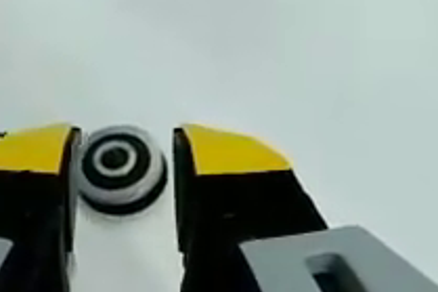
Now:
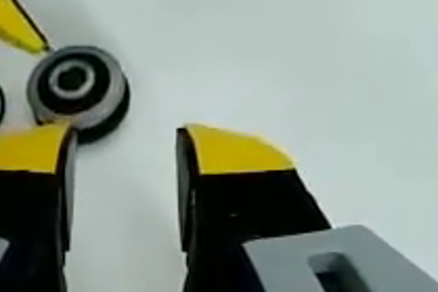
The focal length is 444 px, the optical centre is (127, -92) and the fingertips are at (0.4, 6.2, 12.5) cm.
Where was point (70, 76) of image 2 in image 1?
[112, 156]
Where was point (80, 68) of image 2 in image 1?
[122, 148]
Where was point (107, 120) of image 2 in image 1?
[147, 196]
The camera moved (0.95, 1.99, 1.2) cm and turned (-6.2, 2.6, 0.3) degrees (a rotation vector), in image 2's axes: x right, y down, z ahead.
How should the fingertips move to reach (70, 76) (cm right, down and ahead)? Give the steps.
Same point in image 1: (112, 156)
Lens distortion: too large to triangulate
Estimated depth ≈ 17.7 cm
Right of the camera ≈ -2.4 cm
Down from the camera ≈ 7.1 cm
Offset = (right, down, depth) − fingertips = (-2.4, 7.1, 17.7) − (0.4, 6.2, 12.5) = (-2.8, 0.9, 5.2) cm
Between the fingers? no
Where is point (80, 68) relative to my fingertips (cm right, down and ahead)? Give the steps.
Same point in image 1: (122, 148)
Lens distortion: too large to triangulate
Estimated depth ≈ 17.9 cm
Right of the camera ≈ -2.0 cm
Down from the camera ≈ 6.8 cm
Offset = (right, down, depth) − fingertips = (-2.0, 6.8, 17.9) − (0.4, 6.2, 12.5) = (-2.4, 0.6, 5.4) cm
Between the fingers? no
